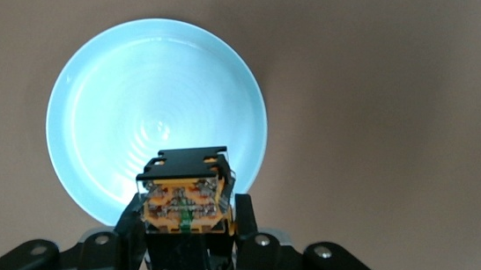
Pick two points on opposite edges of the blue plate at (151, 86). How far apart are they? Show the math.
Actual size ≈ 18.5 cm
Edge pixels: (47, 141), (259, 89)
Size in pixels = √((259 − 47)² + (141 − 89)²) = 218 px
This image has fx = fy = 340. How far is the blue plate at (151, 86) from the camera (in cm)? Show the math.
Depth = focal length × actual size / size in pixels = 340 × 18.5 / 218 = 28.9 cm
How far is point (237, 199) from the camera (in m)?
0.153
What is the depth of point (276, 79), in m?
0.311
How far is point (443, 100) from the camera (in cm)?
32.2
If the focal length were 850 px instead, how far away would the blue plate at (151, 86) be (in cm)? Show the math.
Depth = focal length × actual size / size in pixels = 850 × 18.5 / 218 = 72.1 cm
